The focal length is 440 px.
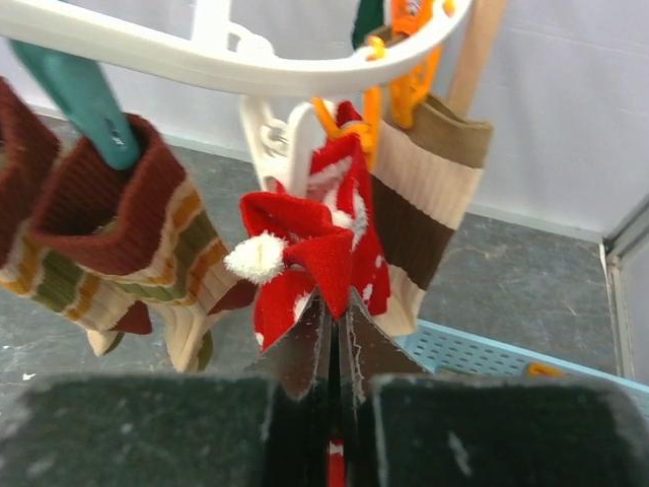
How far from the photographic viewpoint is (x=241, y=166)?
626 millimetres

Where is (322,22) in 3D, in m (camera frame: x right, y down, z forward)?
(-0.001, -0.237, 0.470)

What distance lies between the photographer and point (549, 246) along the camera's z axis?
56.0 centimetres

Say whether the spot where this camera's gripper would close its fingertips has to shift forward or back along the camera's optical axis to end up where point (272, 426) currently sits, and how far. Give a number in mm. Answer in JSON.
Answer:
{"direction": "back", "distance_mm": 114}

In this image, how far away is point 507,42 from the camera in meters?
0.430

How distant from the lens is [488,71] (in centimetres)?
45.8

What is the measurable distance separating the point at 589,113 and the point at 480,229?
0.604 ft

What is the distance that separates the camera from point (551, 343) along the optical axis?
19.02 inches

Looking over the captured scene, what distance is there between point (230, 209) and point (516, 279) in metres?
0.373

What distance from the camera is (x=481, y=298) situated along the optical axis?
0.514m

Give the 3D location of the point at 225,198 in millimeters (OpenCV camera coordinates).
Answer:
(-131, -60, 593)

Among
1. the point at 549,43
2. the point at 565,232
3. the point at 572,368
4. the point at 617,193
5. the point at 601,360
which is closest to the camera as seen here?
the point at 572,368

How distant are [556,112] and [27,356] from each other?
0.622 metres

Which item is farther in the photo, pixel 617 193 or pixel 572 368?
pixel 617 193

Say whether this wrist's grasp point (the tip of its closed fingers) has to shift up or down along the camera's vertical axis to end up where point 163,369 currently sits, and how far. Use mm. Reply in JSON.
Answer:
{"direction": "down", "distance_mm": 114}

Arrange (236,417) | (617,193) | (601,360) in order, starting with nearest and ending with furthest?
1. (236,417)
2. (601,360)
3. (617,193)

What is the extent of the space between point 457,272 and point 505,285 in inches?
2.32

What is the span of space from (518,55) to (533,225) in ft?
0.772

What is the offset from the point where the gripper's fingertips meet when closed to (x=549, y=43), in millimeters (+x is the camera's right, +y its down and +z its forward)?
(216, -214, 270)

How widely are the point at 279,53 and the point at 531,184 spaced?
35.3 cm

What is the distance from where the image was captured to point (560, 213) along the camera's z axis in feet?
1.886

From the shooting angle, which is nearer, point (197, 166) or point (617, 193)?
point (617, 193)

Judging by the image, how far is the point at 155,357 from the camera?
0.467 m

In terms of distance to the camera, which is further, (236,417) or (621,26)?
(621,26)

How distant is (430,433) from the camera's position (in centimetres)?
3.1

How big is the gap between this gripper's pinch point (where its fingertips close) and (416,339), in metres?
0.291

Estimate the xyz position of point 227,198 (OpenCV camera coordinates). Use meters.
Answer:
(-0.129, -0.060, 0.593)
